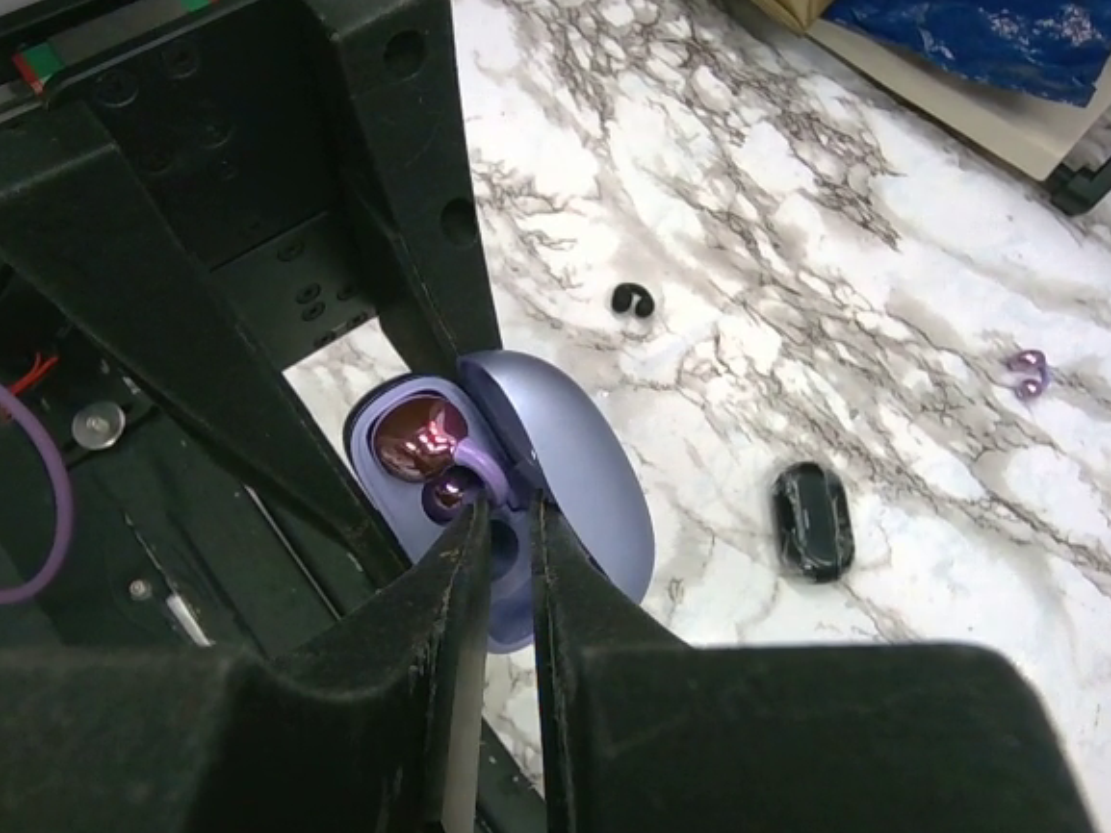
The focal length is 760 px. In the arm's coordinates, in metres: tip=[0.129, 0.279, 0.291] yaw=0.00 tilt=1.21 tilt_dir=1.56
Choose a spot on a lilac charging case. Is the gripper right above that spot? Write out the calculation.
Lilac charging case: at (528, 414)
Going straight down, the gripper lands at: (509, 524)
Gap right in the picture: about 0.004 m
Gap up in the picture: about 0.015 m
Picture right, in the arm's axes = (cos(yaw), sin(yaw)) = (cos(0.00), sin(0.00)) = (1.000, 0.000)
Picture up, in the arm's axes = (-sin(yaw), cos(yaw)) = (0.000, 1.000)
Move = gap right * picture right + gap up * picture up = 0.004 * (1.000, 0.000) + 0.015 * (0.000, 1.000) = (0.004, 0.015) m
Goal = tip + move = (0.129, 0.279) + (0.004, 0.015) = (0.133, 0.294) m
Length of the move = sqrt(0.004^2 + 0.015^2) = 0.016 m
Lined up (within 0.02 m)? 0.016 < 0.02, so yes
